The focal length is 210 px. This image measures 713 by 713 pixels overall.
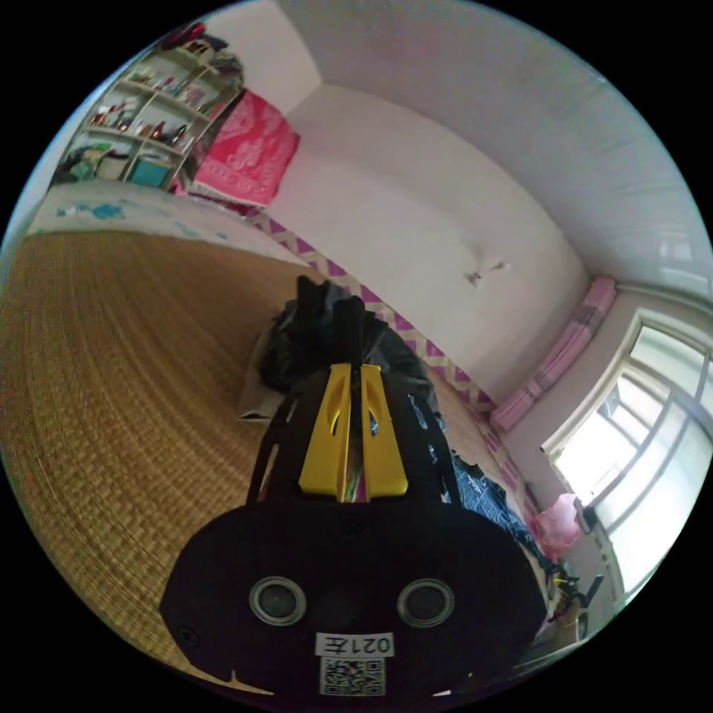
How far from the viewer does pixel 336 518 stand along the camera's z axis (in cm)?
4.8

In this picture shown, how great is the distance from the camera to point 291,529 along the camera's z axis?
0.045m

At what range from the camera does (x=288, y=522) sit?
0.046 meters

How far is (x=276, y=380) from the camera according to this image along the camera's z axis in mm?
532

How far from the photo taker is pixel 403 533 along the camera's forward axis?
0.044 meters
